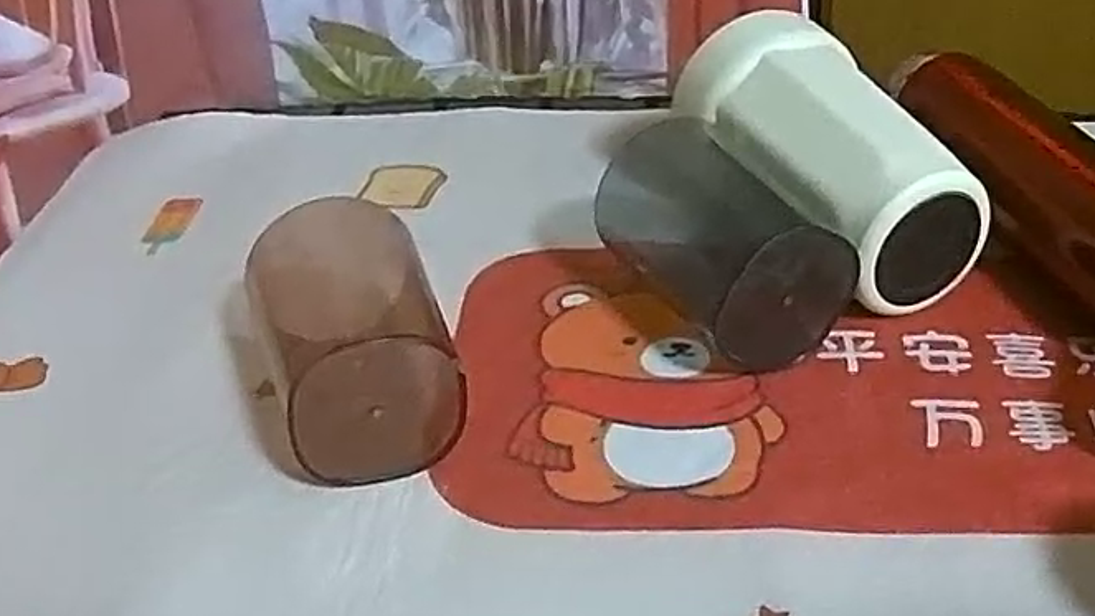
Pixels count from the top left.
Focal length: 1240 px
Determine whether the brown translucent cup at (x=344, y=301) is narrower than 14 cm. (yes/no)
Yes
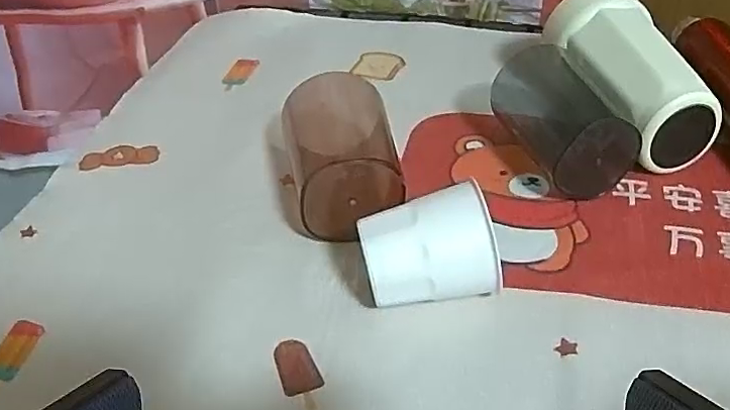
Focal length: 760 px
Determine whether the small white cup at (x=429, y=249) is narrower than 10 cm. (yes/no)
Yes
